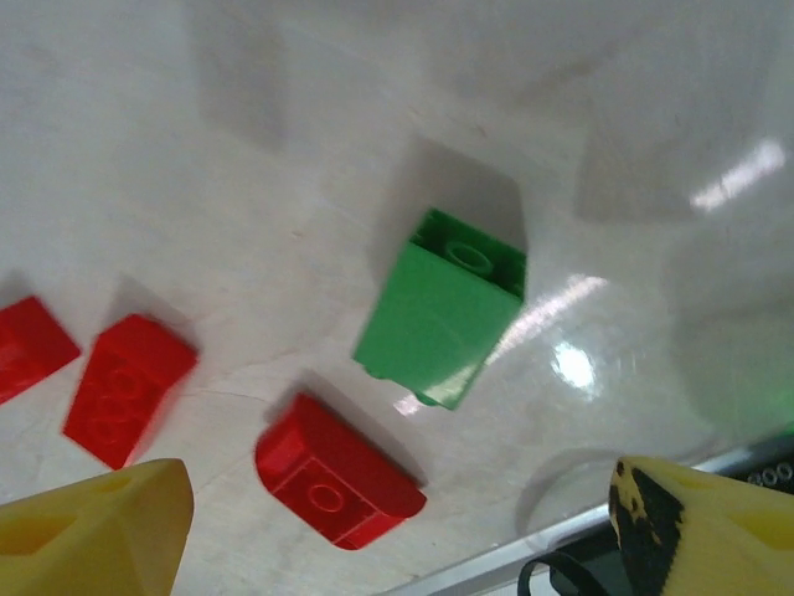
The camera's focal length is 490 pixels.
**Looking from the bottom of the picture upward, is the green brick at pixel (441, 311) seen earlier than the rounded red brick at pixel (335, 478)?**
no

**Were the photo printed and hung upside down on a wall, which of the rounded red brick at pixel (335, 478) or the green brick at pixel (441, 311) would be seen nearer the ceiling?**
the rounded red brick

